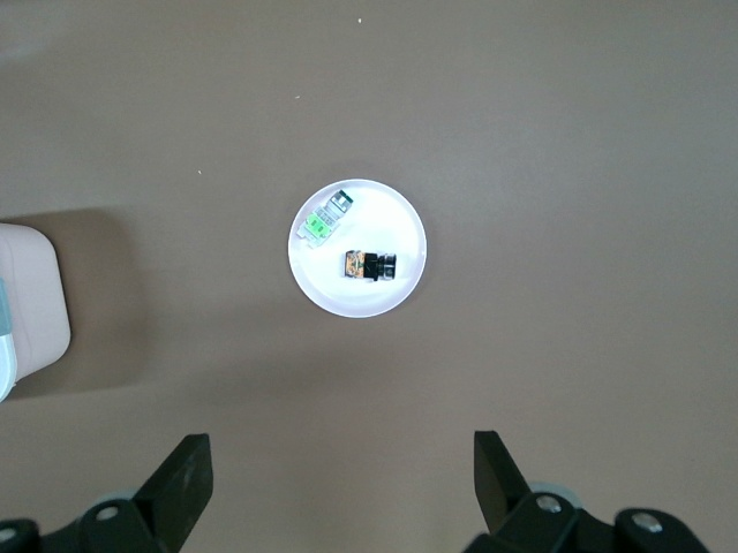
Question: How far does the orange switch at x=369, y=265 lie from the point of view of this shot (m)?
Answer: Looking through the camera, the orange switch at x=369, y=265 is about 0.592 m away.

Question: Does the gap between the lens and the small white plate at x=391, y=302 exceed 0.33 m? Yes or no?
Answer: Yes.

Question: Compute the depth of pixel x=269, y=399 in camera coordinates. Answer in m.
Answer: From where the picture was taken, pixel x=269, y=399 is about 0.635 m away.

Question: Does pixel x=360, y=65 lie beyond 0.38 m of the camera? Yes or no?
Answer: Yes.

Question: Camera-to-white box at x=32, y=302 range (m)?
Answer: As far as I can tell, the white box at x=32, y=302 is 0.551 m from the camera.

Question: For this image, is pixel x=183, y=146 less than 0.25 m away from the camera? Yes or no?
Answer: No.

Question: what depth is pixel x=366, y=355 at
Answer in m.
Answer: Along the camera's viewing axis, pixel x=366, y=355 is 0.627 m out.

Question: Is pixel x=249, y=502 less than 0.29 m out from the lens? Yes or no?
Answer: No.

